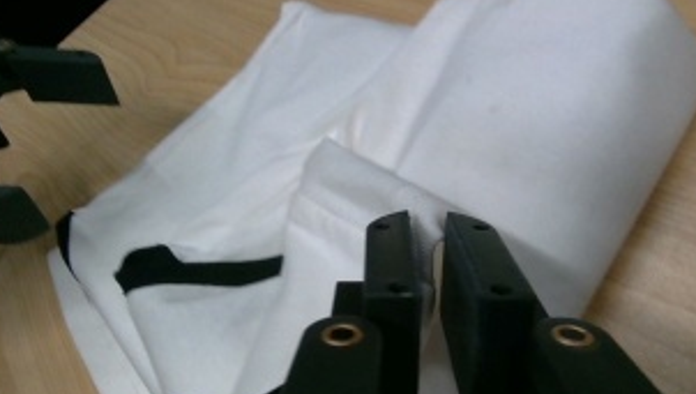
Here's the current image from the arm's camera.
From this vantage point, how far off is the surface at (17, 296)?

about 257 mm

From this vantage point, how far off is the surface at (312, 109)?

about 204 mm

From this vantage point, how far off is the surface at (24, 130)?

about 381 mm

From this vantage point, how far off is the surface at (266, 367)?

about 114 mm

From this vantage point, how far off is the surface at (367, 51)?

about 208 mm

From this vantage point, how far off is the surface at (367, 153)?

about 166 mm

